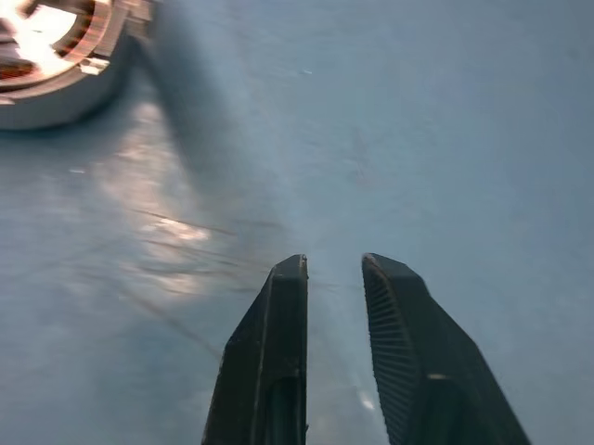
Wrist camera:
How far is pixel [236, 184] from me, looking through this camera? A rough figure will do.

I'd estimate 186 mm.

How far is pixel [301, 136] from me, looking through this camera? A rough figure will do.

I'd estimate 203 mm.

How far is pixel [105, 101] from me, looking through this camera? A rough figure will do.

I'd estimate 174 mm.

How far is pixel [96, 116] from me, looking through this camera? A rough figure will do.

I'd estimate 172 mm.

